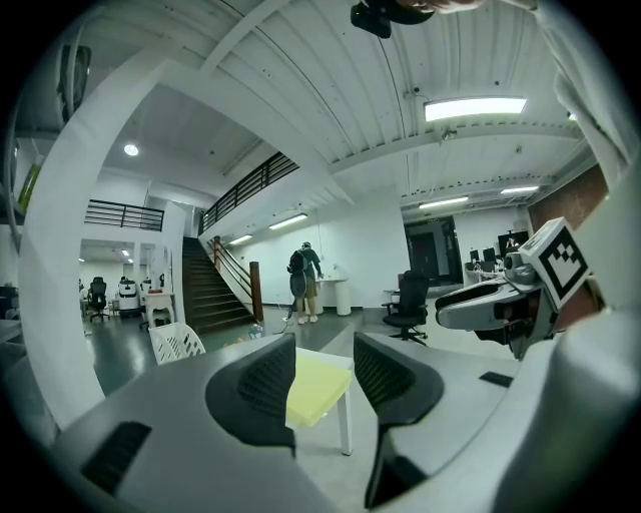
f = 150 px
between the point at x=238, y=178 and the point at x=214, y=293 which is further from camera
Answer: the point at x=238, y=178
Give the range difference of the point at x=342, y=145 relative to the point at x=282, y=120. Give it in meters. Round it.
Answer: about 0.5 m
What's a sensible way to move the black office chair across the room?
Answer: Roll it gently by its backrest.
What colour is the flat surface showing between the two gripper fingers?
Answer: Pale yellow.
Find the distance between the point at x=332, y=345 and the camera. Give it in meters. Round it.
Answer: about 1.8 m
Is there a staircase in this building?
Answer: Yes, a dark staircase with a railing leads up on the left side.
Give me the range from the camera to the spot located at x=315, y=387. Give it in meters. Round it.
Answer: about 0.4 m
